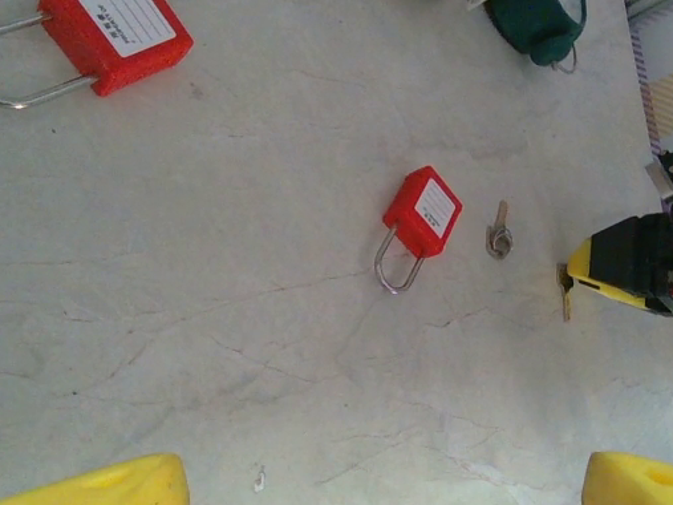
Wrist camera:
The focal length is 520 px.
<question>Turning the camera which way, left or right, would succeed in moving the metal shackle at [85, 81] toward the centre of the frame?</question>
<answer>Left.</answer>
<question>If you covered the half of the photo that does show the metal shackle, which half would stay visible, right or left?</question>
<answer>Right.</answer>
